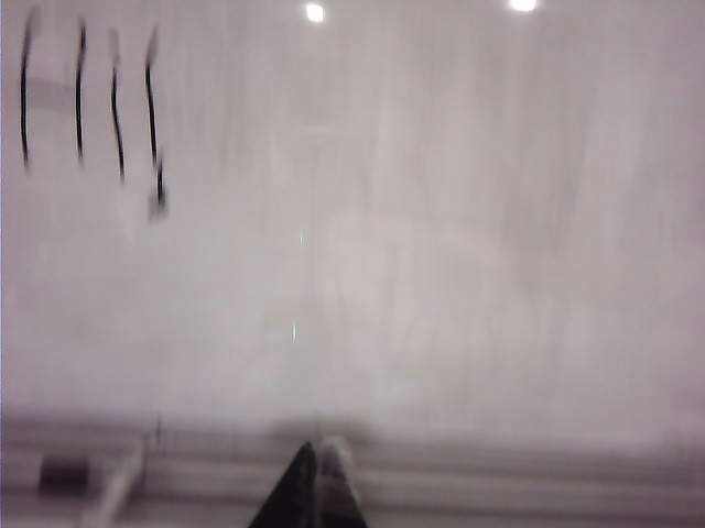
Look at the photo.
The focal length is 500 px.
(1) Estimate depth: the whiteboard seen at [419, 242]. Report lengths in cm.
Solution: about 40.6 centimeters
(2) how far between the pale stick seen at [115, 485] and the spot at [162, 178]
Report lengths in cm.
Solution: about 23.8 centimeters
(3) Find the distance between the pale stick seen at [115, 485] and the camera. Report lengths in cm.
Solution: about 38.6 centimeters
